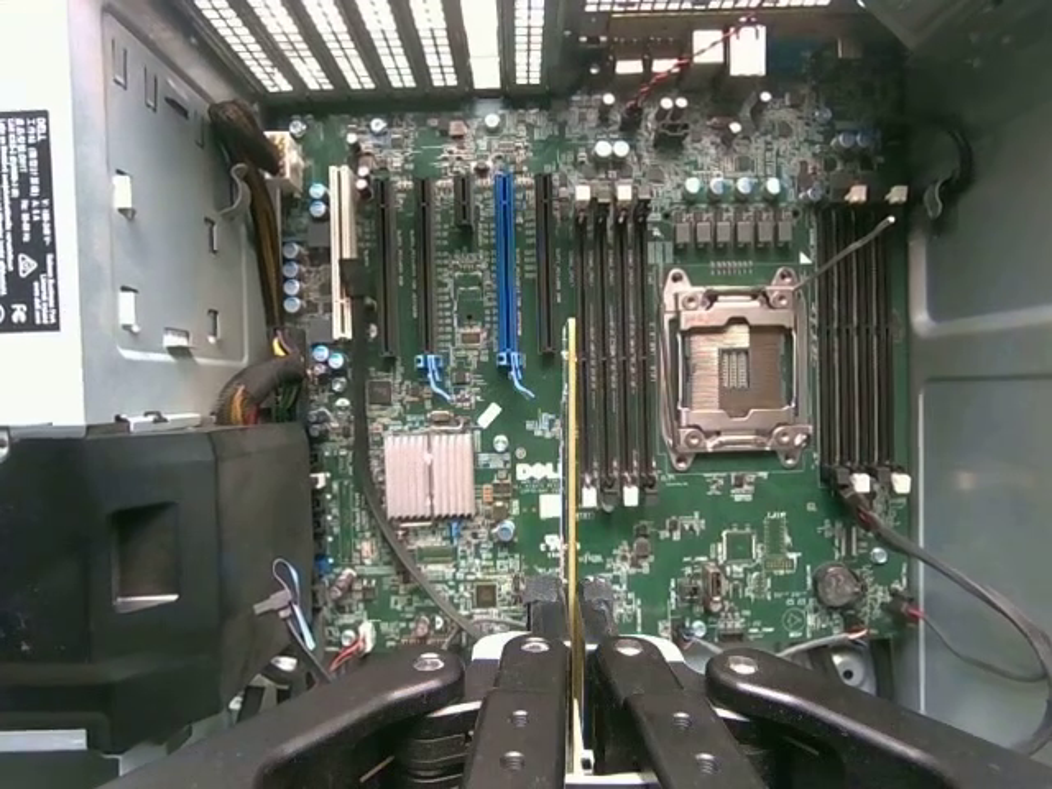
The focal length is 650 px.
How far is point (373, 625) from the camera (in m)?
0.34
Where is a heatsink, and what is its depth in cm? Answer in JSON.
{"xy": [431, 477], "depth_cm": 33.2}
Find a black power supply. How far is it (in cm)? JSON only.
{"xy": [148, 561], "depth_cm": 20.7}
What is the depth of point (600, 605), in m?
0.14
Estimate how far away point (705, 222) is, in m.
0.33
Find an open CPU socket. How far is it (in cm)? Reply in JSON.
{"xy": [733, 360], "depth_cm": 33.5}
